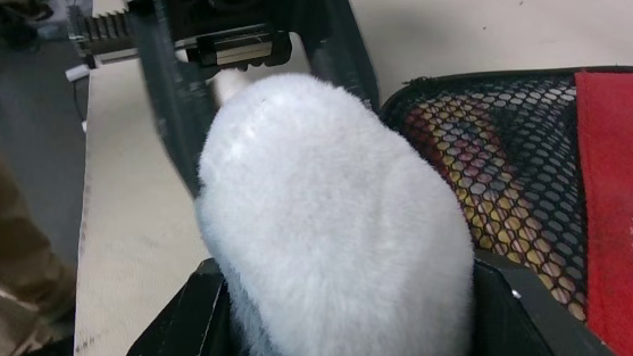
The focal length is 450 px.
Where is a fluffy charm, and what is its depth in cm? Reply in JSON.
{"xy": [338, 239], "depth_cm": 6.6}
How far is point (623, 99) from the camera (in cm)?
14.5
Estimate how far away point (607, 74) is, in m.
0.153
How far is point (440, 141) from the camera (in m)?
0.142
